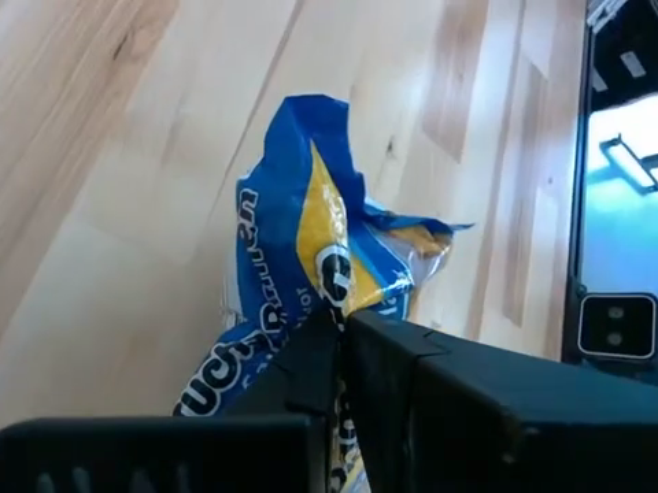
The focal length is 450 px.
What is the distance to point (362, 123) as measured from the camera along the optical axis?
0.238 meters

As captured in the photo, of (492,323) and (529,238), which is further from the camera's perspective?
(529,238)

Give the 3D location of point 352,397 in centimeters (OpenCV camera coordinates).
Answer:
(0.5, 3.1, 9.1)

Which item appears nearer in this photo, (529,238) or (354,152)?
(354,152)

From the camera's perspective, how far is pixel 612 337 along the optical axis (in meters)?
0.307

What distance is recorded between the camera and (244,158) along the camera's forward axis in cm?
18.3

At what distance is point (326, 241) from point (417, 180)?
0.178 m

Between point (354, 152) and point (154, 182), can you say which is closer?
point (154, 182)

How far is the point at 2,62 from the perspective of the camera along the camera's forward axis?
0.128 metres

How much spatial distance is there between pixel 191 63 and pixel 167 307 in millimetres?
97

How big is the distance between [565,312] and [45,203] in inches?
13.31

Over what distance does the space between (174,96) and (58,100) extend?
0.042 m

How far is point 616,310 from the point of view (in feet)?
1.022

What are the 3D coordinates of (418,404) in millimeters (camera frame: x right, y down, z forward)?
(12, 21, 61)

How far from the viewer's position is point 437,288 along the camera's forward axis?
260 millimetres

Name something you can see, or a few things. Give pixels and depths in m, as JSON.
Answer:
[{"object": "blue packet", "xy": [318, 286], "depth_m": 0.095}]

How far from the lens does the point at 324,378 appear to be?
0.068m

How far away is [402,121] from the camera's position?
10.34 inches
